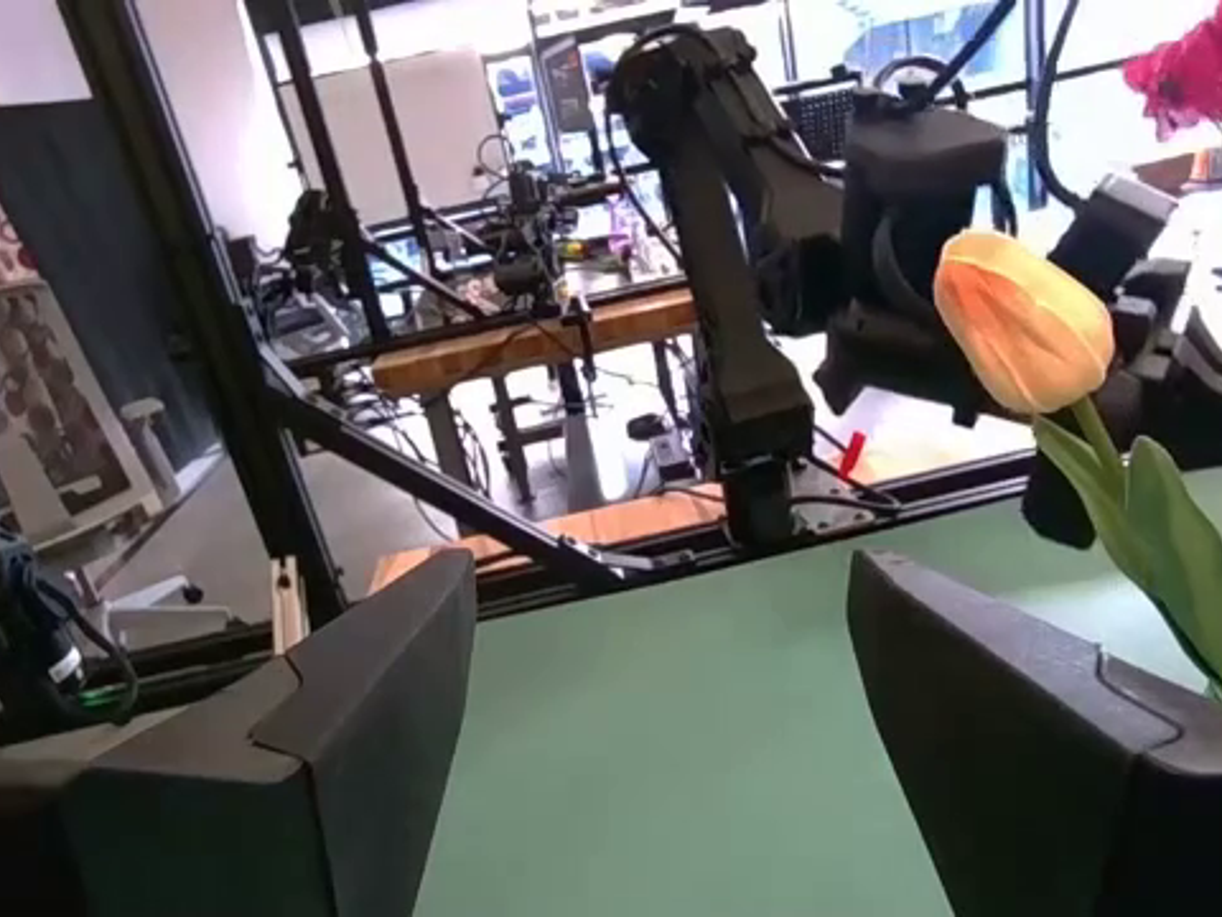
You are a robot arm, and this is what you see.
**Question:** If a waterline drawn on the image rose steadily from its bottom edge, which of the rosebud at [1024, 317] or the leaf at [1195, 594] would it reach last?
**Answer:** The rosebud.

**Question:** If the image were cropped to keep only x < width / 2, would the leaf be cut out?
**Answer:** Yes.

